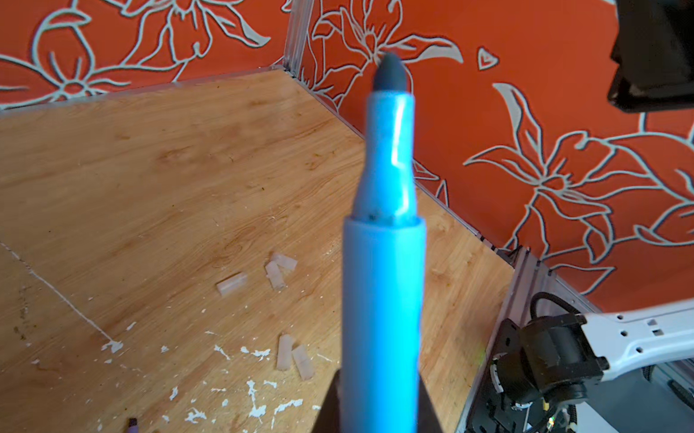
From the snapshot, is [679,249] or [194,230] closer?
[194,230]

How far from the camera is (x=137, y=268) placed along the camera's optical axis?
0.382m

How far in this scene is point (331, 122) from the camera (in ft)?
2.301

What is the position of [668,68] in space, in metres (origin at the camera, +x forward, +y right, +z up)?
(0.099, 0.116, 0.050)

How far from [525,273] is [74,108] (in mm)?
841

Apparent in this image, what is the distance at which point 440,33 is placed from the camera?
1.894 feet

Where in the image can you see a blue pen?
(381, 279)

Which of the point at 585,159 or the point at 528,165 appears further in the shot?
the point at 528,165

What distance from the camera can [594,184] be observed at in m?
0.524

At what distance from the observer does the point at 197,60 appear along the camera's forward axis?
0.641 meters

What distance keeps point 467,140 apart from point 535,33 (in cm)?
21.0

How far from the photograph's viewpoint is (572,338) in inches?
13.12

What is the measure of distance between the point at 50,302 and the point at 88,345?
62mm

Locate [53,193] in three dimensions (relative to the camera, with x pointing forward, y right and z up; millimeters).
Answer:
(406, -363, 27)

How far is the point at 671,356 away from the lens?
11.64 inches

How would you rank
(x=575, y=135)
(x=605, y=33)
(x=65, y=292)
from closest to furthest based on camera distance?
(x=65, y=292)
(x=605, y=33)
(x=575, y=135)

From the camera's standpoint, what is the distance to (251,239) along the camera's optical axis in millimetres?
453

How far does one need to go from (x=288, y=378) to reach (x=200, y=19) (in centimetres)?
61.5
